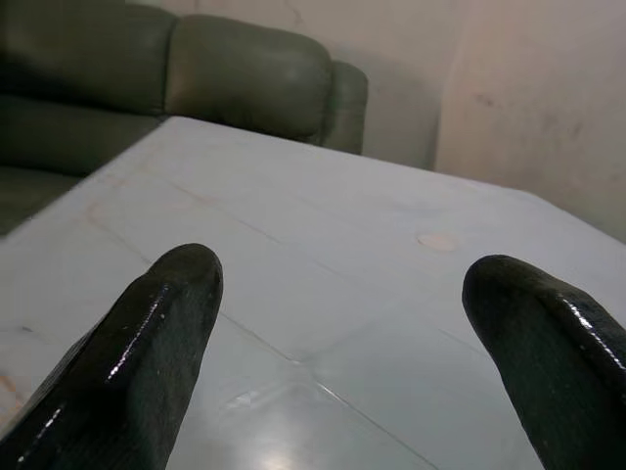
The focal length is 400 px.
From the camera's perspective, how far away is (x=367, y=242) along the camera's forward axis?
40.2 centimetres

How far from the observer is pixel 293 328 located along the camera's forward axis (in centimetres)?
25.1

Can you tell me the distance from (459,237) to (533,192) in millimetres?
693

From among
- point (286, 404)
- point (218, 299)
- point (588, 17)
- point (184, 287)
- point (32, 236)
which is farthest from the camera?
point (588, 17)

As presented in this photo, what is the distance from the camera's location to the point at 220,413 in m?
0.182

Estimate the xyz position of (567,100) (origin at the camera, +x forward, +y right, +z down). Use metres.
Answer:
(0.978, 0.619, -0.328)

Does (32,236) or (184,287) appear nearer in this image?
(184,287)

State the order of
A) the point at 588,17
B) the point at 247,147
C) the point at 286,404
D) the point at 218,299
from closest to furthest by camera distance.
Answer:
the point at 218,299, the point at 286,404, the point at 247,147, the point at 588,17

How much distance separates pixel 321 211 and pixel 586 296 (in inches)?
15.05

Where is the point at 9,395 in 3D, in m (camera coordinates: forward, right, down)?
(0.164, -0.129, 0.068)

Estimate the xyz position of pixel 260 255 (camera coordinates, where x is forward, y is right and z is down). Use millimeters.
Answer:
(327, -47, 18)

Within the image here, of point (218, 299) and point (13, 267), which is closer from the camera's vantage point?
point (218, 299)

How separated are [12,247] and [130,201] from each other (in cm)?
11.7

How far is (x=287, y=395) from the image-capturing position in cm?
20.1

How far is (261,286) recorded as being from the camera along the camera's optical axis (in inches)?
11.20

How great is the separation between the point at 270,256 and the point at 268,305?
71 millimetres

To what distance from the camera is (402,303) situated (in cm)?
31.0

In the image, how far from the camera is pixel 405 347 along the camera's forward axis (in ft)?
0.850

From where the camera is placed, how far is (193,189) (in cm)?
42.4

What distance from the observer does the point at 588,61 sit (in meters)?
0.936

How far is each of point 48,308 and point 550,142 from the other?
112.3cm

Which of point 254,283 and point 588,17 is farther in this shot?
point 588,17

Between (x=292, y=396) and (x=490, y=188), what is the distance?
70.7 centimetres
